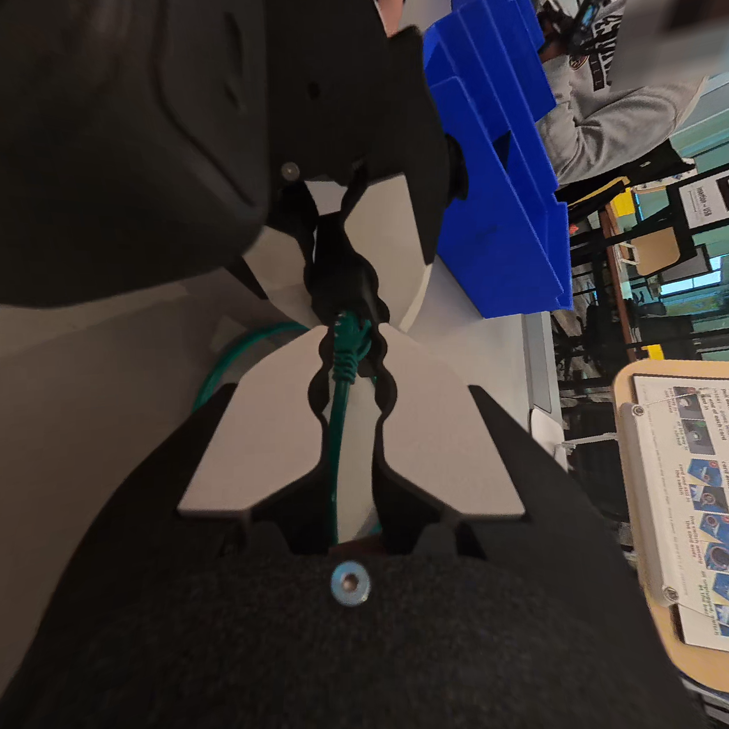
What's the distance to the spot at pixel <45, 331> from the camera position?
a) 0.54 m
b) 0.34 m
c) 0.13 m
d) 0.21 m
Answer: c
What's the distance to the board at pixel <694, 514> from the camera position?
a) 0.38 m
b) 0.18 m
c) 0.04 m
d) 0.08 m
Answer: a
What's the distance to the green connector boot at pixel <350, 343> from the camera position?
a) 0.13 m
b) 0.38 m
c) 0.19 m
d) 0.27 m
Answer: a
